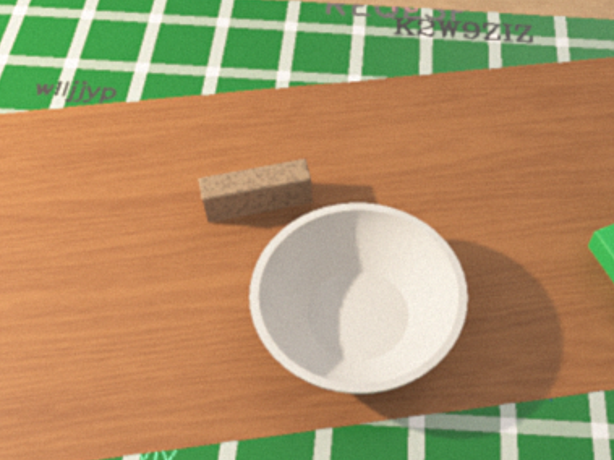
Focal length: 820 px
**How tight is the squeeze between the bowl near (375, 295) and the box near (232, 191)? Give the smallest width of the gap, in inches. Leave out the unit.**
1.0

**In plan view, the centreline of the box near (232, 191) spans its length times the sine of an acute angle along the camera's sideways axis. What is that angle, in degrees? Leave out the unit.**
81

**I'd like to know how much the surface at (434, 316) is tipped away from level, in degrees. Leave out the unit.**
41

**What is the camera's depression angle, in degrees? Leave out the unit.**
56

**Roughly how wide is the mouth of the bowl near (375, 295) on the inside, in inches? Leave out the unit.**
4.2

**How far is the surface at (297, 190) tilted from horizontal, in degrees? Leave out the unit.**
89

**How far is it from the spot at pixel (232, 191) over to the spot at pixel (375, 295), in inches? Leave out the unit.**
4.0

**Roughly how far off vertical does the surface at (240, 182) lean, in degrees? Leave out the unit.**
89

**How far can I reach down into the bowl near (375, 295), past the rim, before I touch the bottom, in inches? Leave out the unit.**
1.0

